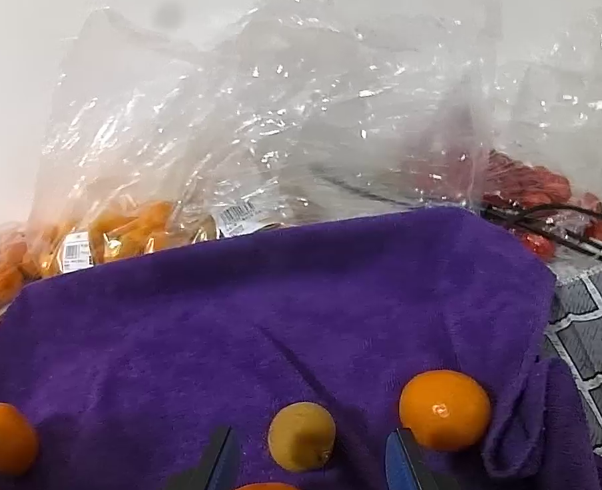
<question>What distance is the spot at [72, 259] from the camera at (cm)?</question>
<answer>32.3</answer>
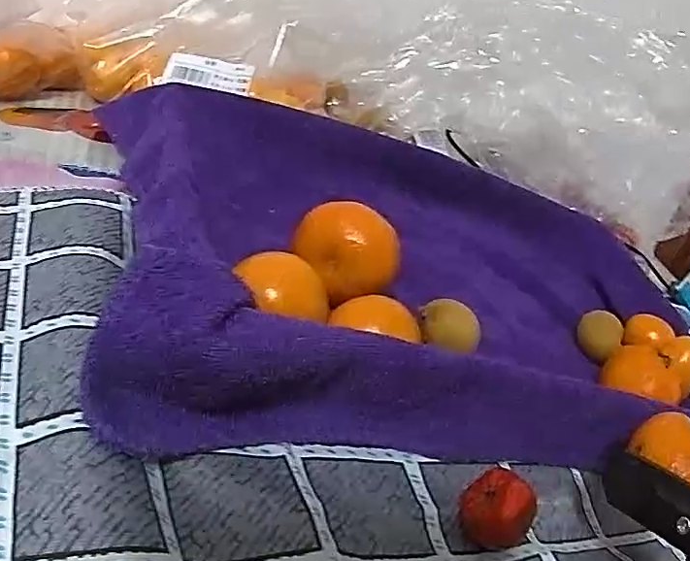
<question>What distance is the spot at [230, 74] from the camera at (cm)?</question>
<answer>35.5</answer>
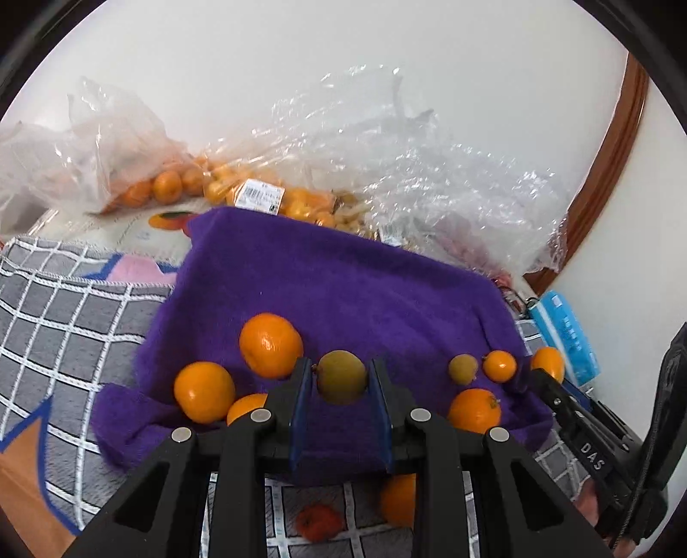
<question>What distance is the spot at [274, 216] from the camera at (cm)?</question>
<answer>23.1</answer>
